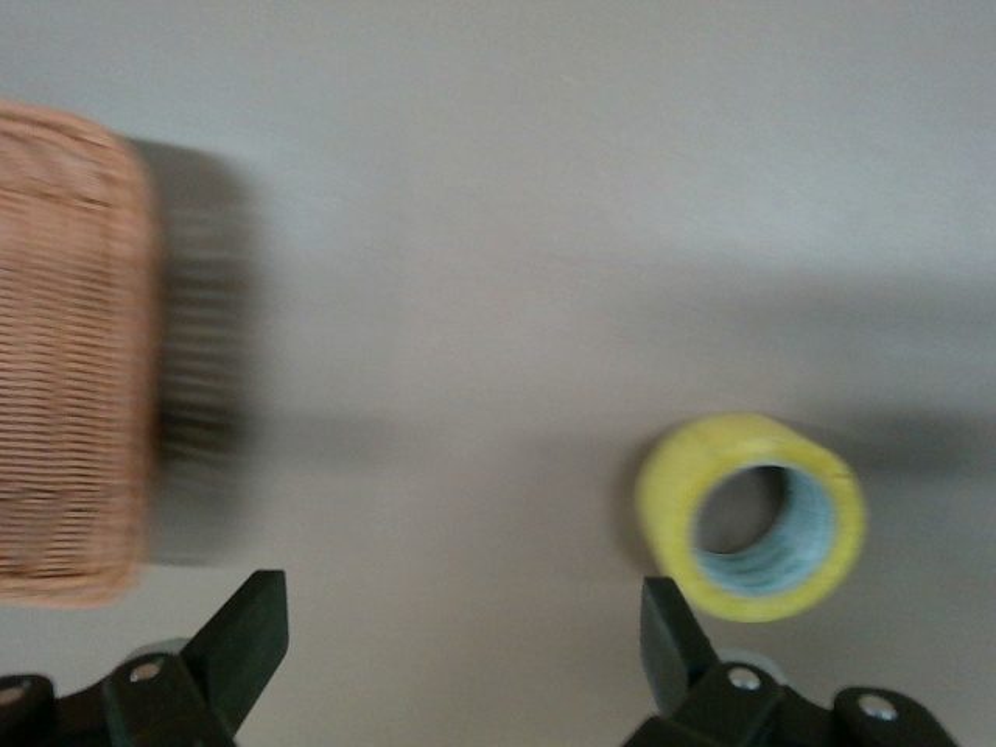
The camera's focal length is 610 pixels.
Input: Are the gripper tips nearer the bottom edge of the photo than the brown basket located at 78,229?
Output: Yes.
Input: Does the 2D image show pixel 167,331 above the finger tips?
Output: Yes.
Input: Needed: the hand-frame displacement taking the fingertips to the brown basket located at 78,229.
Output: 8.8 inches left, 5.1 inches up and 7.0 inches forward in the hand's frame.
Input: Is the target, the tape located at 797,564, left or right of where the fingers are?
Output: I'm going with right.
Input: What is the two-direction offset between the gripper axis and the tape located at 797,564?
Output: The in-plane displacement from the gripper axis to the tape located at 797,564 amounts to 6.8 inches right and 2.1 inches down.
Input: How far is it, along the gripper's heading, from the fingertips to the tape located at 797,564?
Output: It's 6.4 inches.
